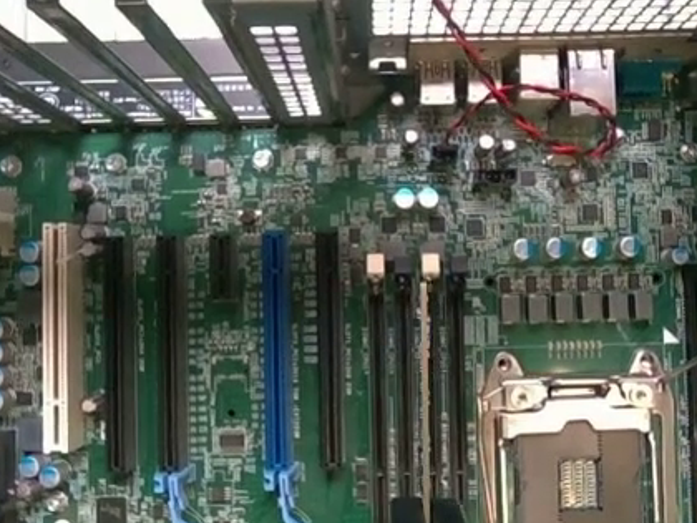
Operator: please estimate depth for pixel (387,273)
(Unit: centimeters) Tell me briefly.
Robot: The camera is separated from pixel (387,273) by 25.7 cm.
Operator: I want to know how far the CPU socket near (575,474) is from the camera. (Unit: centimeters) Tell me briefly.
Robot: From the viewpoint of this photo, the CPU socket near (575,474) is 25.0 cm away.
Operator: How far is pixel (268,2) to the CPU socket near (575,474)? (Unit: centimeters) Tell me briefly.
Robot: The vector from pixel (268,2) to the CPU socket near (575,474) has a length of 20.4 cm.
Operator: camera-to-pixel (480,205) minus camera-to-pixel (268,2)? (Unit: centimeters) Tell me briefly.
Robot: With pixel (268,2) set to zero depth, pixel (480,205) sits at 10.5 cm.
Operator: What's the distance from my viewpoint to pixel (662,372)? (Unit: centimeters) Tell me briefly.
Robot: Pixel (662,372) sits 25.2 cm from the camera.
